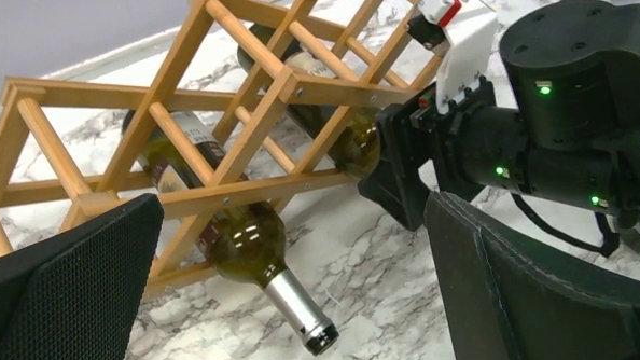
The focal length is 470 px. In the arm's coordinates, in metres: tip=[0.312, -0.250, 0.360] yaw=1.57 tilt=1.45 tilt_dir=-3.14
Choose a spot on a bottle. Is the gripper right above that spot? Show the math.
Bottle: pixel (242, 235)
Spot straight below the gripper: (307, 349)
Gap right in the picture ≈ -0.055 m
Gap up in the picture ≈ 0.086 m
Picture right, in the arm's axes = (cos(yaw), sin(yaw)) = (cos(1.57), sin(1.57)) = (0.001, 1.000)
Picture up, in the arm's axes = (-sin(yaw), cos(yaw)) = (-1.000, 0.001)
Move = gap right × picture right + gap up × picture up = -0.055 × (0.001, 1.000) + 0.086 × (-1.000, 0.001) = (-0.086, -0.055) m
Goal = tip + move = (0.312, -0.250) + (-0.086, -0.055) = (0.226, -0.305) m
Length of the move = √((-0.086)² + (-0.055)²) = 0.102 m
Lined up (within 0.02 m)? 0.102 ≥ 0.02, so no
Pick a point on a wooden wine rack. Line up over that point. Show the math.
Wooden wine rack: pixel (224, 8)
Spot straight below the gripper: (307, 349)
Gap right in the picture ≈ -0.062 m
Gap up in the picture ≈ 0.217 m
Picture right, in the arm's axes = (cos(yaw), sin(yaw)) = (cos(1.57), sin(1.57)) = (0.001, 1.000)
Picture up, in the arm's axes = (-sin(yaw), cos(yaw)) = (-1.000, 0.001)
Move = gap right × picture right + gap up × picture up = -0.062 × (0.001, 1.000) + 0.217 × (-1.000, 0.001) = (-0.217, -0.062) m
Goal = tip + move = (0.312, -0.250) + (-0.217, -0.062) = (0.095, -0.312) m
Length of the move = √((-0.217)² + (-0.062)²) = 0.226 m
Lined up to begin with (within 0.02 m)? 0.226 ≥ 0.02, so no
